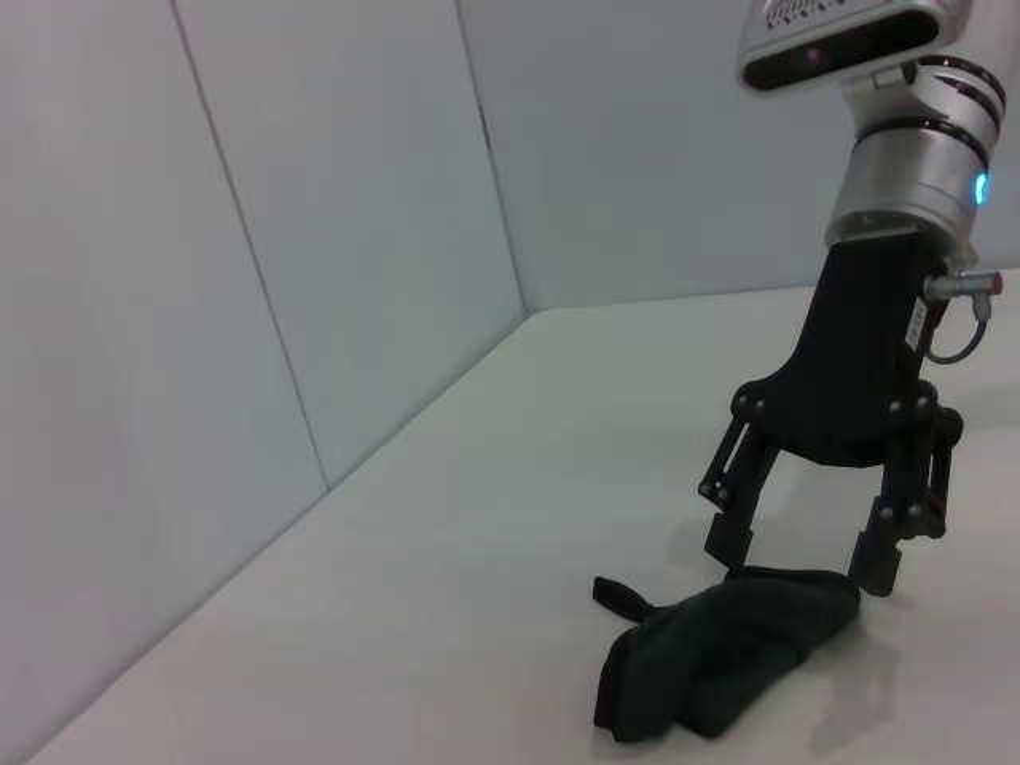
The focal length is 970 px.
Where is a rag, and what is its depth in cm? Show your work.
Location: (708, 652)
Edges: (723, 581), (730, 726)
Size in the image = √((730 − 723)² + (726 − 581)²) = 145 px
True size ≈ 6.0 cm
Distance from the camera = focal length × true size ÷ size in the image = 970 × 6.0 ÷ 145 = 40.1 cm
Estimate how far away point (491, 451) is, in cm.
73.7
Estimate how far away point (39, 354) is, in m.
0.518
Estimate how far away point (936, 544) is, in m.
0.512
